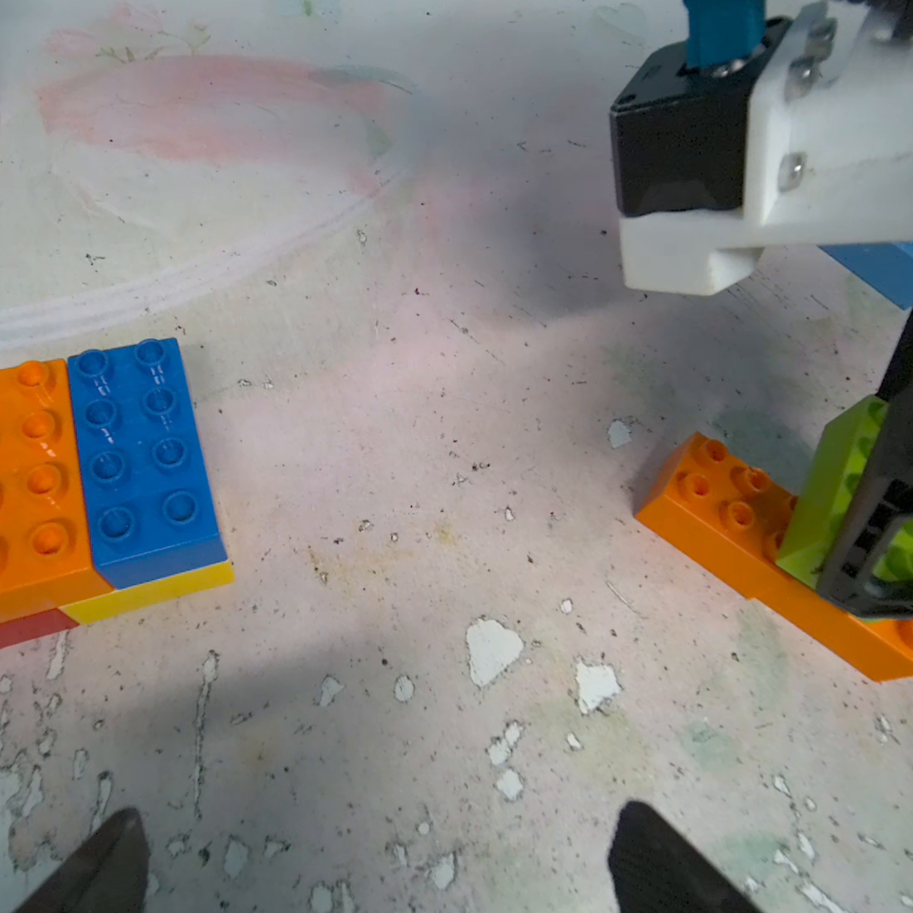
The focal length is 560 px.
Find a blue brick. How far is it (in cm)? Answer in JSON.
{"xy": [147, 487], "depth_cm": 15.0}
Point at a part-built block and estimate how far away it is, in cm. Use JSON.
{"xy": [20, 535], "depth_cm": 14.2}
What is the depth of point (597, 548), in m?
0.199
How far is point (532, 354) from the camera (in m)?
0.230
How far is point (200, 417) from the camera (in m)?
0.203
